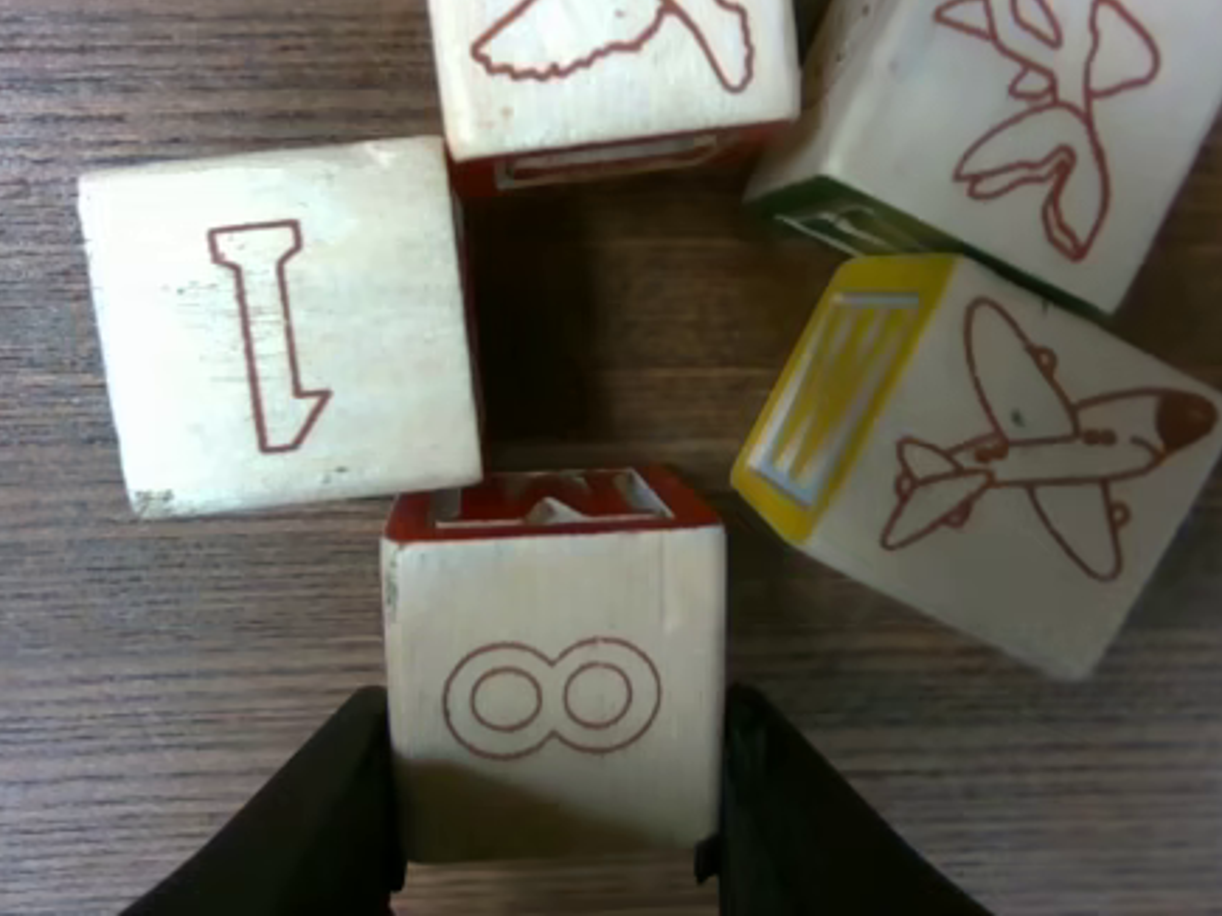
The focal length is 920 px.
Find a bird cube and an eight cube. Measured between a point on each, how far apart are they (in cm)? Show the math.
Bird cube: at (605, 23), depth ≈ 7.3 cm
Eight cube: at (557, 706), depth ≈ 8.0 cm
Offset across the image ≈ 5.7 cm
Depth offset = 8.0 - 7.3 = 0.7 cm
Distance = sqrt(offset across the image^2 + depth offset^2) = sqrt(5.7^2 + 0.7^2) = 5.7 cm
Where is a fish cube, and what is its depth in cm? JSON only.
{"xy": [1040, 88], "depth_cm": 7.5}
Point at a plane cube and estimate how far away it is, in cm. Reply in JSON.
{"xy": [995, 479], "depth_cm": 8.0}
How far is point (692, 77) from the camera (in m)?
0.074
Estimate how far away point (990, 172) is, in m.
0.076
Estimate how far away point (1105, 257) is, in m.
0.077
